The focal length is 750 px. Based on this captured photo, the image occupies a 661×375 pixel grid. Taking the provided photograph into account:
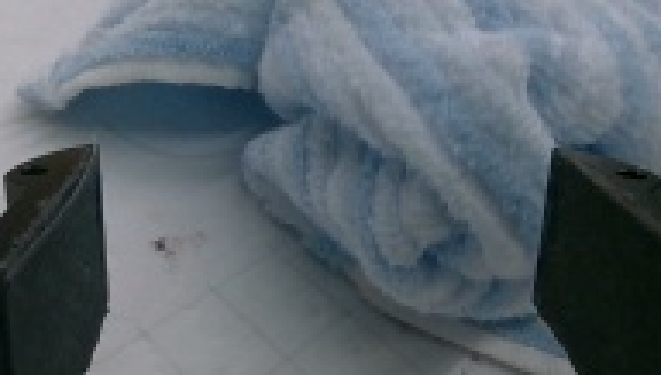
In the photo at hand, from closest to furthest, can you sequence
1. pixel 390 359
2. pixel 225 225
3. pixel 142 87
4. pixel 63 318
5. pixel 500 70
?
1. pixel 63 318
2. pixel 500 70
3. pixel 390 359
4. pixel 225 225
5. pixel 142 87

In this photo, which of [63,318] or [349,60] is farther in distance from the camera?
[349,60]

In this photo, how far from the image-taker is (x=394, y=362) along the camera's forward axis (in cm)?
16.3

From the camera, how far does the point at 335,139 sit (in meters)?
0.163

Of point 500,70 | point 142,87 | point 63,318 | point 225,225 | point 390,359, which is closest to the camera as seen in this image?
point 63,318

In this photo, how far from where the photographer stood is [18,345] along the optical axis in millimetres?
68

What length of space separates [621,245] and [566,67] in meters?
0.057

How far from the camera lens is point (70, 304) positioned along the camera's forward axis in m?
0.083

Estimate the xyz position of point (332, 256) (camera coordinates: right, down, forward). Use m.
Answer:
(0.000, 0.016, 0.179)

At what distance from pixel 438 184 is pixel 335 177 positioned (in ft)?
0.102

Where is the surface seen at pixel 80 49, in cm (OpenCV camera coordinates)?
(-6.6, -3.7, 19.2)

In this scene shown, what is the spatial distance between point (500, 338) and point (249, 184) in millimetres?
71

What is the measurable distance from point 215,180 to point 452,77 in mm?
81

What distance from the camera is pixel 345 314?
171 mm

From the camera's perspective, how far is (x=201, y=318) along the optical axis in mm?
162

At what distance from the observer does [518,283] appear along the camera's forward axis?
0.160 metres

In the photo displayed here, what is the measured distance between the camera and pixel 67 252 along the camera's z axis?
82 mm

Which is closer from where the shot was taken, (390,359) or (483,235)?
(483,235)

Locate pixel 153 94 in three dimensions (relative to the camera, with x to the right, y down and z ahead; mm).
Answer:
(-54, -28, 222)

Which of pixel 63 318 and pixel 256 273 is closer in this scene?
pixel 63 318

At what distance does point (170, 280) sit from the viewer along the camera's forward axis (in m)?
0.168

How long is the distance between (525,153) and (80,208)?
3.12 inches
